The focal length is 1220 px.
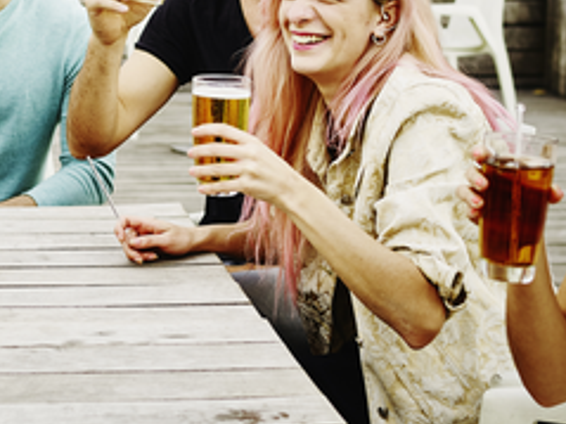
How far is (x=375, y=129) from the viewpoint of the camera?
2088 millimetres

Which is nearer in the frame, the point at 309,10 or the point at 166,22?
the point at 309,10

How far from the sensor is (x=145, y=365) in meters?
1.70

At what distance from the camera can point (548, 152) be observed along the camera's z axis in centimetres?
157

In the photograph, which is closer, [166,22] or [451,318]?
[451,318]

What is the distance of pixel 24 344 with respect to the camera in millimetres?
1759

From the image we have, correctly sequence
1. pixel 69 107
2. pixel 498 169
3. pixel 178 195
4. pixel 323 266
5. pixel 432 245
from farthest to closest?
pixel 178 195
pixel 69 107
pixel 323 266
pixel 432 245
pixel 498 169

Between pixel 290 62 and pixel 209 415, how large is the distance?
3.20 feet

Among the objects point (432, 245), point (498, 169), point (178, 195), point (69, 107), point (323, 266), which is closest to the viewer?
point (498, 169)

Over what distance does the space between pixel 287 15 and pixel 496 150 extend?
0.69 meters

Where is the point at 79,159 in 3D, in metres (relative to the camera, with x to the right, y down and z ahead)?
(-0.50, -0.13, 3.04)

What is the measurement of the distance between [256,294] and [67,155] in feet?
2.52

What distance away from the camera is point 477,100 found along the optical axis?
7.16ft

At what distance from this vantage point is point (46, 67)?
3.04 m

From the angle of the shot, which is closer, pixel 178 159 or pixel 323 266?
pixel 323 266

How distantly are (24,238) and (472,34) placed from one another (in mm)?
4624

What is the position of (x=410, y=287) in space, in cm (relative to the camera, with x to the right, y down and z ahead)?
(18, 11, 190)

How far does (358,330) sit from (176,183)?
122 inches

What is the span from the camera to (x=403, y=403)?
211cm

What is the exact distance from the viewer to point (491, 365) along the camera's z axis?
2.11 meters

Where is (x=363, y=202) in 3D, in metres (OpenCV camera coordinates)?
(0.13, -0.02, 2.10)

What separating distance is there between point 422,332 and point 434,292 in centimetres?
7

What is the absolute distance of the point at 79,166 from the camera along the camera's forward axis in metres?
2.98
